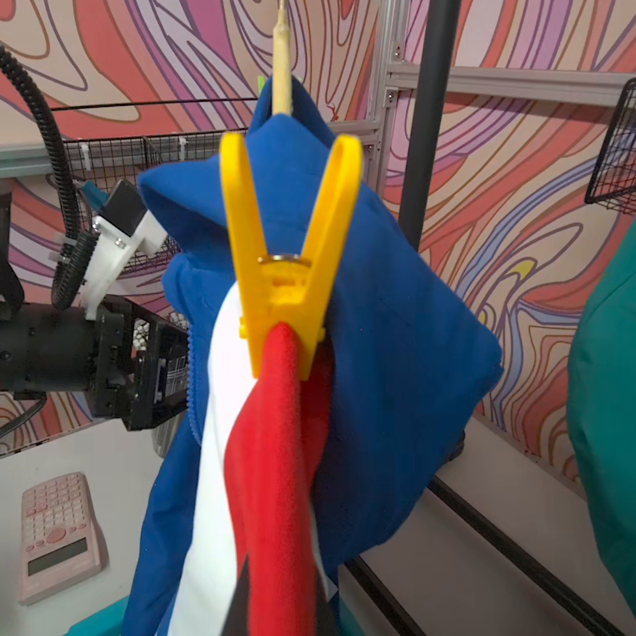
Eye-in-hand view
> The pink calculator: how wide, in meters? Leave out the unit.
0.085
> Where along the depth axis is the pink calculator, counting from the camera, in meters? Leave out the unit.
0.481
